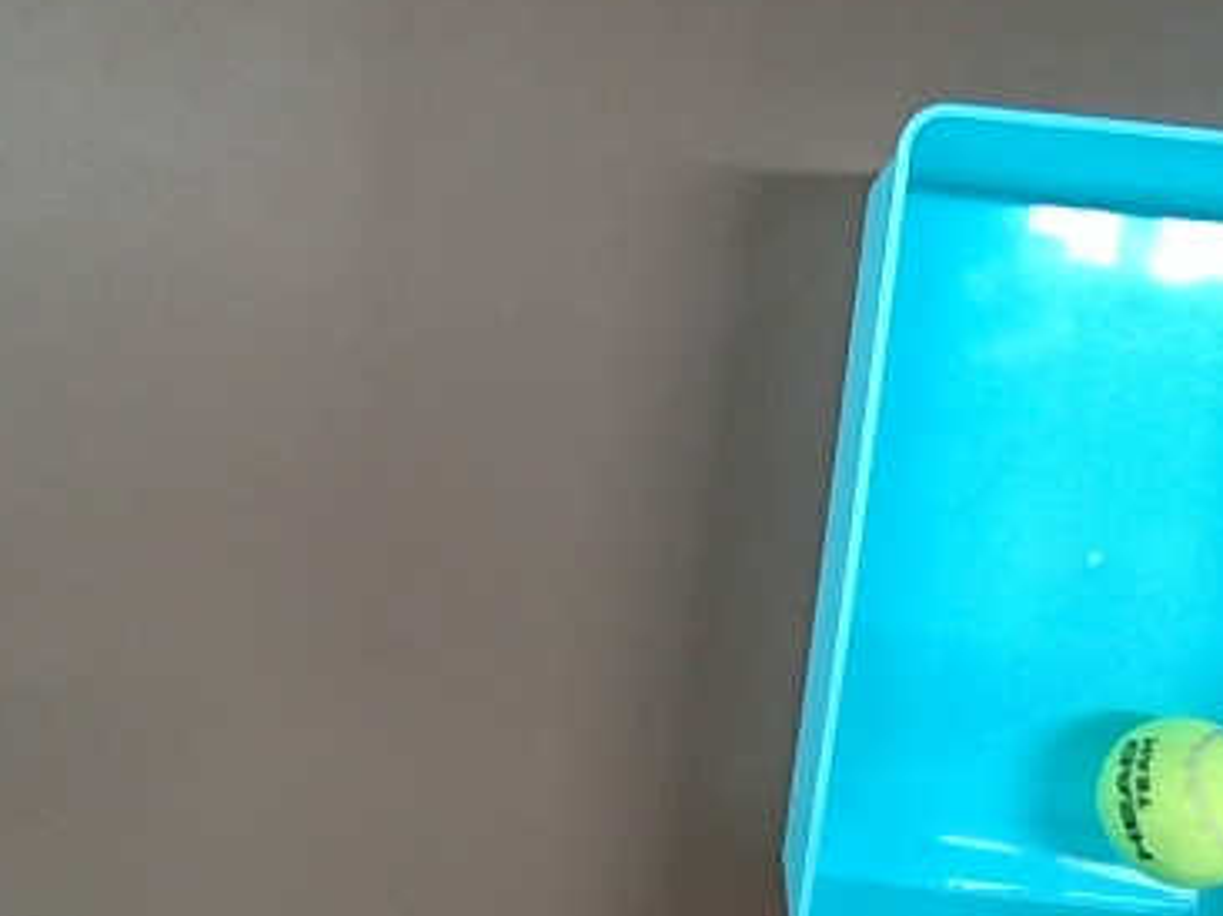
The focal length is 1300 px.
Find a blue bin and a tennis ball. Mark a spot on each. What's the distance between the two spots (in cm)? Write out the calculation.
Blue bin: at (1211, 436), depth ≈ 52.4 cm
Tennis ball: at (1184, 787), depth ≈ 48.4 cm
Gap across the image ≈ 13.7 cm
Depth gap = 52.4 - 48.4 = 4.0 cm
Straight-line distance = √(gap across the image² + depth gap²) = √(13.7² + 4.0²) = 14.3 cm
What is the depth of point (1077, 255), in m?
0.52
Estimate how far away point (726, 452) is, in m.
0.54
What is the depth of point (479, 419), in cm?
54.3
